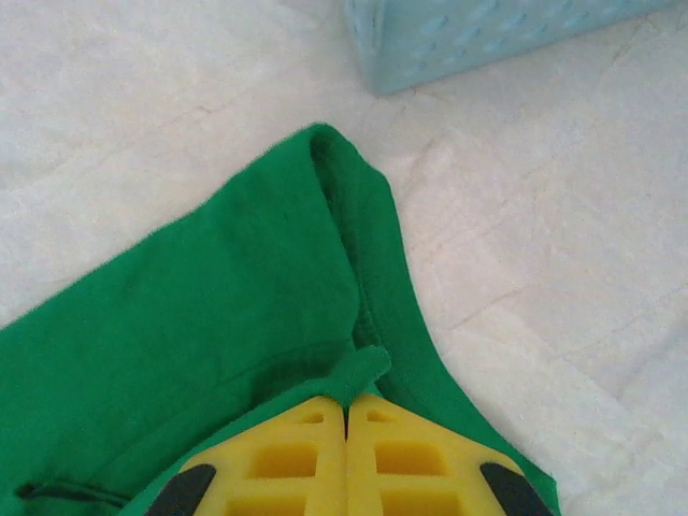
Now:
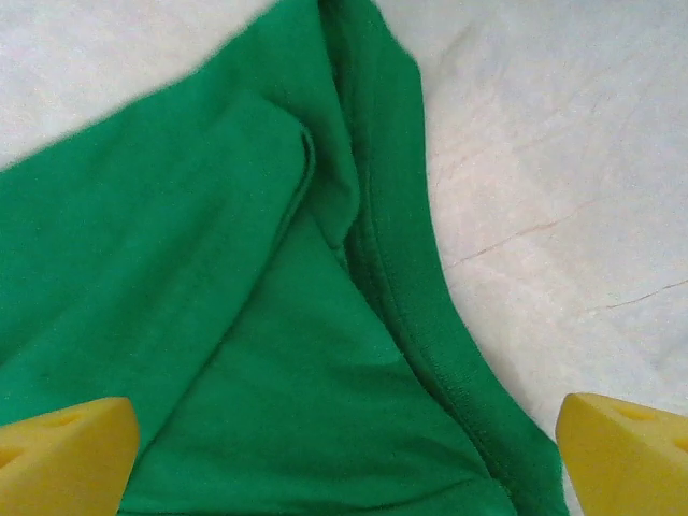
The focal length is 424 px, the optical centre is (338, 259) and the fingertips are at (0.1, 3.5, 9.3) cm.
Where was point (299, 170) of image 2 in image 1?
[305, 284]
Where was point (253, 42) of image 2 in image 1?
[258, 176]
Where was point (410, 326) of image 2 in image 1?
[413, 391]
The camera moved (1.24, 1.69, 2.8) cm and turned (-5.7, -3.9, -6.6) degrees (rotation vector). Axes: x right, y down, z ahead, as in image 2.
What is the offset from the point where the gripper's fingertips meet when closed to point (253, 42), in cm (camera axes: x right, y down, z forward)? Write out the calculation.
In image 1: (258, 176)
Lens distortion: small
Corrected for the turn = (258, 176) rotated by (5.7, 3.9, 6.6) degrees = (298, 125)
Disparity in y = 125 − 42 = 83 px
Pixels from centre = 125 − 259 = -134 px
Depth = (focal length × move down − pixels from centre × move ahead) / disparity = (424 × 1.69 − (-134) × 2.8) / 83 = (716.56 − (-375.2)) / 83 = 1091.76 / 83 = 13.2 cm
Right of the camera = (x − centre x) × depth / focal length = (253 − 338) × 13.2 / 424 = -2.6 cm
Down from the camera = (y − centre y) × depth / focal length = (42 − 259) × 13.2 / 424 = -6.8 cm
Offset = (right, down, depth) − fingertips = (-2.6, -6.8, 13.2) − (0.1, 3.5, 9.3) = (-2.7, -10.3, 3.9) cm
Would the fingertips close on that exact spot? no
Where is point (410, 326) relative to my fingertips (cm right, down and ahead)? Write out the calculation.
In image 1: (413, 391)
Lens distortion: small
Corrected for the turn = (413, 391) rotated by (5.7, 3.9, 6.6) degrees = (428, 357)
Disparity in y = 357 − 326 = 31 px
Pixels from centre = 357 − 259 = 98 px
Depth = (focal length × move down − pixels from centre × move ahead) / disparity = (424 × 1.69 − 98 × 2.8) / 31 = (716.56 − 274.4) / 31 = 442.16 / 31 = 14.3 cm
Right of the camera = (x − centre x) × depth / focal length = (410 − 338) × 14.3 / 424 = 2.4 cm
Down from the camera = (y − centre y) × depth / focal length = (326 − 259) × 14.3 / 424 = 2.3 cm
Offset = (right, down, depth) − fingertips = (2.4, 2.3, 14.3) − (0.1, 3.5, 9.3) = (2.3, -1.2, 5.0) cm
Would the fingertips close on that exact spot? no
